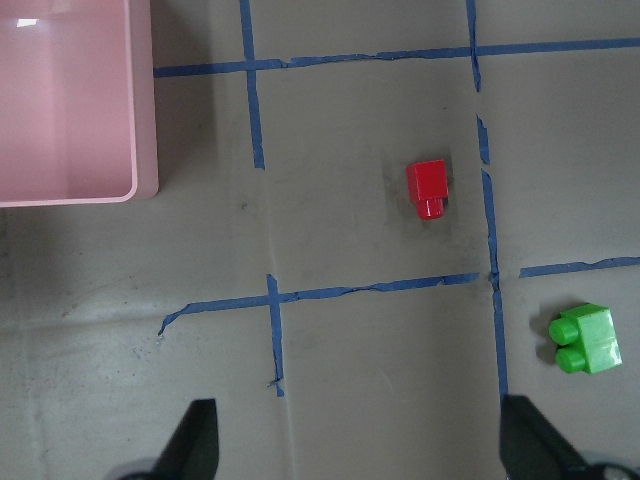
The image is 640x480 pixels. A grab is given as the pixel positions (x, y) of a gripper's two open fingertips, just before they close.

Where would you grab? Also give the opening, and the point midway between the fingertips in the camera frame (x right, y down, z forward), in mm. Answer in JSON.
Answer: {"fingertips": [[399, 195], [449, 188]], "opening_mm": 54, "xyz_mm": [106, -49, 480]}

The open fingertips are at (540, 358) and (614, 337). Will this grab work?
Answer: Yes

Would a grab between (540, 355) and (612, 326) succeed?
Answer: Yes

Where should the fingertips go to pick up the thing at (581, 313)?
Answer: [[559, 375], [596, 300]]

